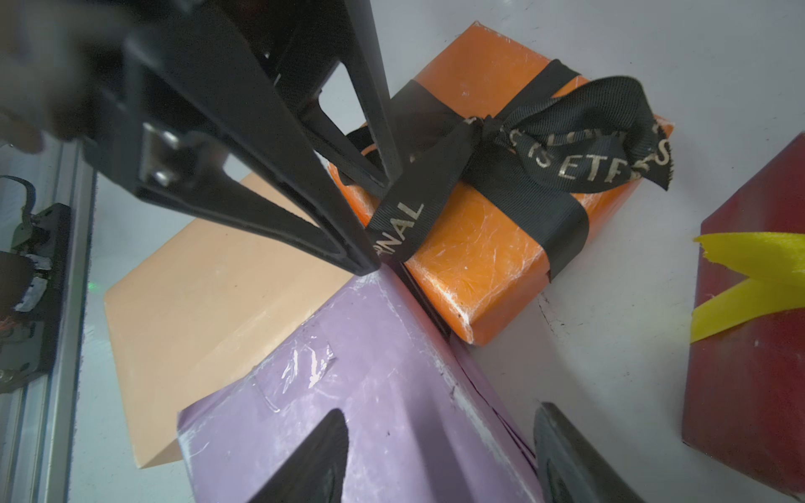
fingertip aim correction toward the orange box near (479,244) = right: 32 millimetres, up: 29 millimetres
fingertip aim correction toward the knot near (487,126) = right: 38 millimetres, up: 79 millimetres
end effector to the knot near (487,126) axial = 104 millimetres
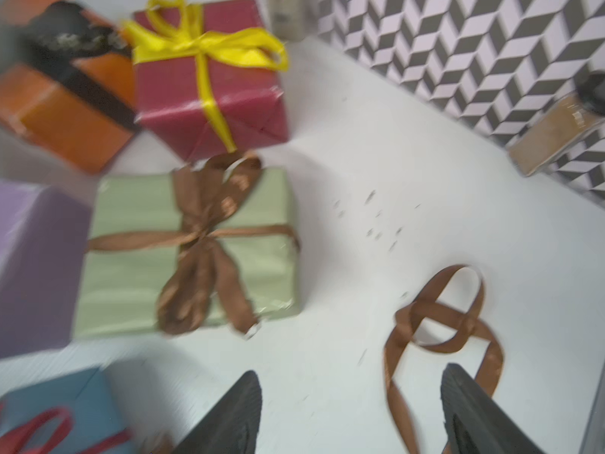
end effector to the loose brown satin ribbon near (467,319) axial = 163 millimetres
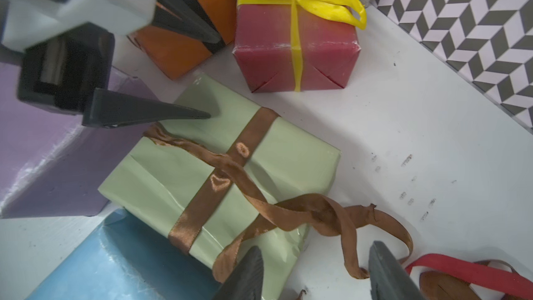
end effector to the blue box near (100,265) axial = 30 millimetres
